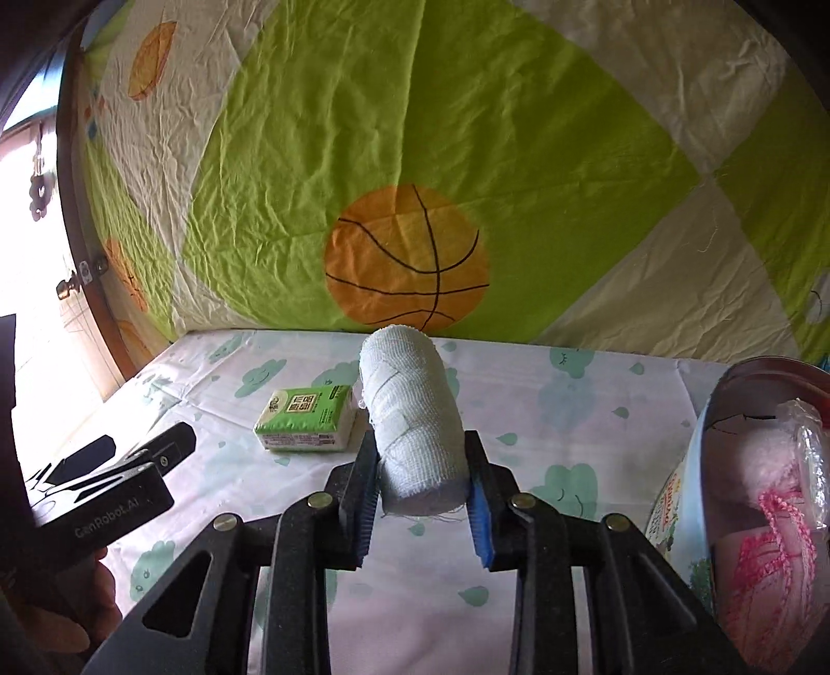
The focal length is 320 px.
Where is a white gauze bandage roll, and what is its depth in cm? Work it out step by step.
Position in the image: (407, 397)
Edges: (373, 427), (458, 411)
Span in the image = sqrt((458 - 373)^2 + (427 - 411)^2) = 86 px
Real span: about 3.0 cm
Depth = focal length * real span / span in the image = 320 * 3.0 / 86 = 11.2 cm
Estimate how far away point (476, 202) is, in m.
0.204
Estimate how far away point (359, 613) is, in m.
0.118
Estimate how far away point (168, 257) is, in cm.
33.1
